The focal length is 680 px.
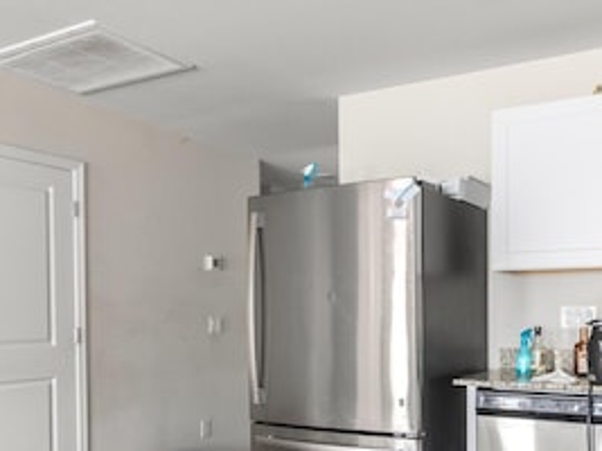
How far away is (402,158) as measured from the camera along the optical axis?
3.95 m

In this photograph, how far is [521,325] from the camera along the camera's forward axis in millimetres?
3396

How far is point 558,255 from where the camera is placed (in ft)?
10.1

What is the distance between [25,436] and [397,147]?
2.65 m

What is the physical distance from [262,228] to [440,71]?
131 centimetres

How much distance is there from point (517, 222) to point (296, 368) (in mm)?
1256

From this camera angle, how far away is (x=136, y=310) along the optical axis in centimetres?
454

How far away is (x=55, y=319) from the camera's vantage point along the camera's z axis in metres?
4.00

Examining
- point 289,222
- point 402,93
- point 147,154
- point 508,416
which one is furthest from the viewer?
point 147,154

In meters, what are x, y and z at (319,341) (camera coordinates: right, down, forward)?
(0.09, 0.54, 3.09)

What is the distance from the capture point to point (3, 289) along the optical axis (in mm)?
3765

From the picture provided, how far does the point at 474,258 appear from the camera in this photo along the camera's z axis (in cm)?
339

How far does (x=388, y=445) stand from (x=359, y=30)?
1877 mm

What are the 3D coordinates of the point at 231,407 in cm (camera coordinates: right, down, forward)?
(-54, 142, 519)

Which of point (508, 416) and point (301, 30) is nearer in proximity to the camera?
point (508, 416)

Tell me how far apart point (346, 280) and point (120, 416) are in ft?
6.89

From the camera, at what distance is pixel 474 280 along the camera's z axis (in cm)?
338

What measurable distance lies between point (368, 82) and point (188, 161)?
1.68 metres

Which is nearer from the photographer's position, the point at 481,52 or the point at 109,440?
the point at 481,52

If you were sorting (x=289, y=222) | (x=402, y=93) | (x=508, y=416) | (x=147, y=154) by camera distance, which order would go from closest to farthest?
(x=508, y=416), (x=289, y=222), (x=402, y=93), (x=147, y=154)

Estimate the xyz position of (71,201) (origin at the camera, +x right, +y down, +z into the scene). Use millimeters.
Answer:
(-1355, -118, 4196)

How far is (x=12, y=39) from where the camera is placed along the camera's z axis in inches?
135

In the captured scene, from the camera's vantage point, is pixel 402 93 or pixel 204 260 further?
pixel 204 260
